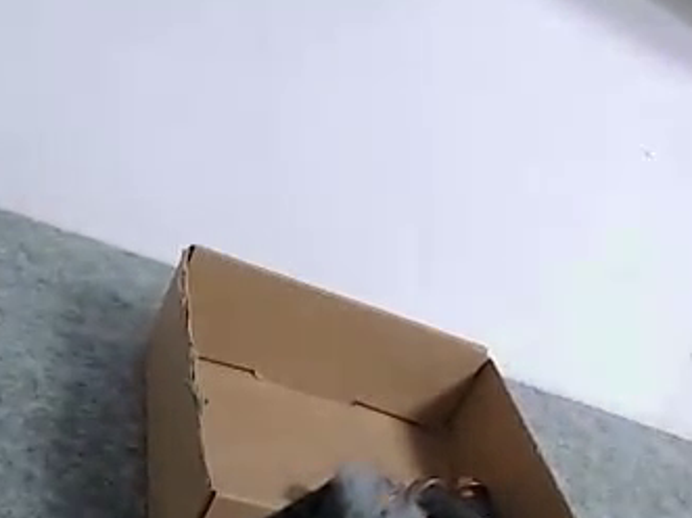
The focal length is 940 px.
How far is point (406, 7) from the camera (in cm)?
43.6
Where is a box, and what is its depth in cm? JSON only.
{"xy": [281, 383], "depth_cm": 42.7}
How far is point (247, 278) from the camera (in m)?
0.393
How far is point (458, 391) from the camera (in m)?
0.452
